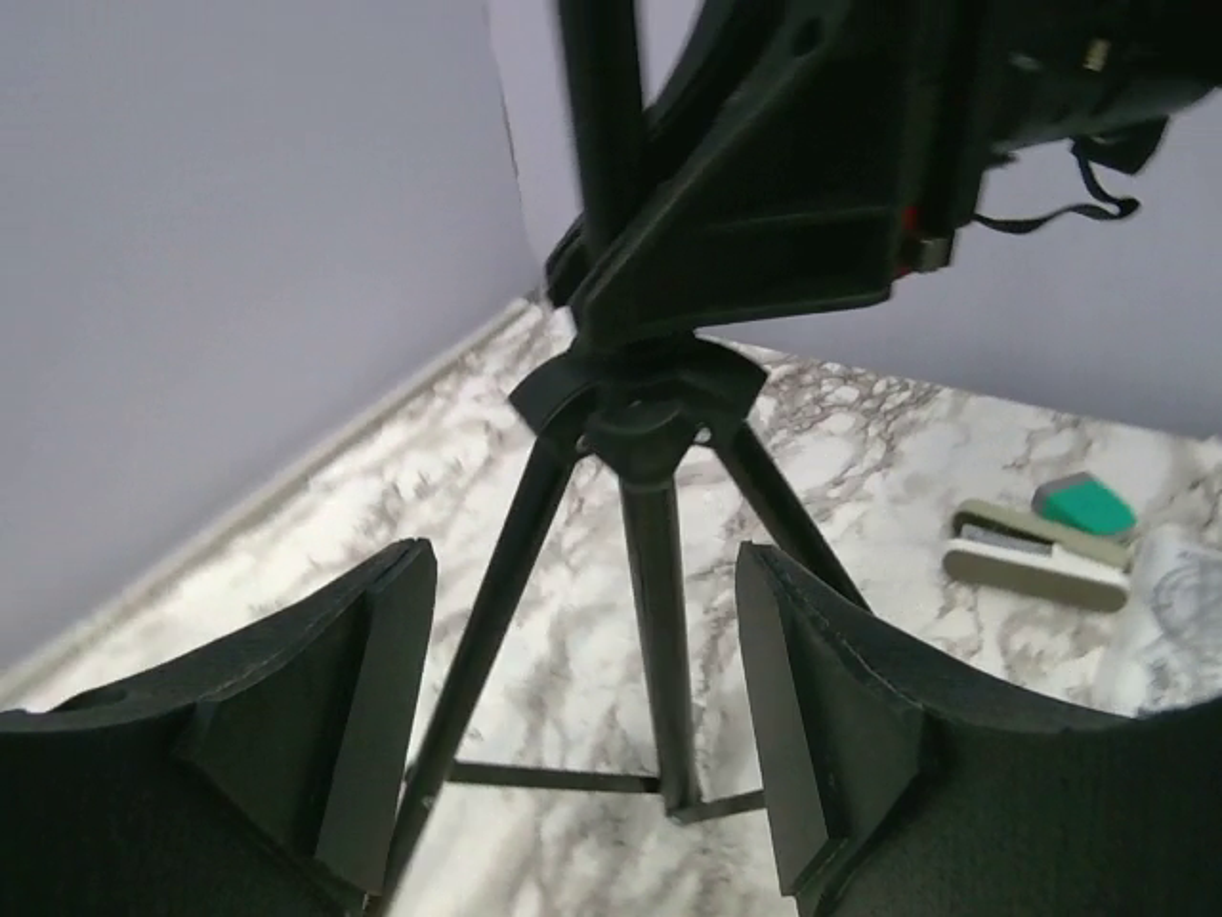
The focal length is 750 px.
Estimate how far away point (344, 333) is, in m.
0.675
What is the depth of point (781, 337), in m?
0.730
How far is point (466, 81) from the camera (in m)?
0.713
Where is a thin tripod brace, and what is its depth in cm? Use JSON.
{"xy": [634, 411], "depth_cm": 19.0}
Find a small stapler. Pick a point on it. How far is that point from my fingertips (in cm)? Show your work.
Where the fingertips would meet: at (583, 563), depth ≈ 14.9 cm
Small stapler: at (1003, 549), depth ≈ 46.5 cm
Ahead = object depth − fingertip depth = 46.5 − 14.9 = 31.6 cm
Right of the fingertips ≈ 24.8 cm
Down from the fingertips ≈ 3.2 cm
Distance = √(ahead² + right² + down²) = √(31.6² + 24.8² + 3.2²) = 40.3 cm
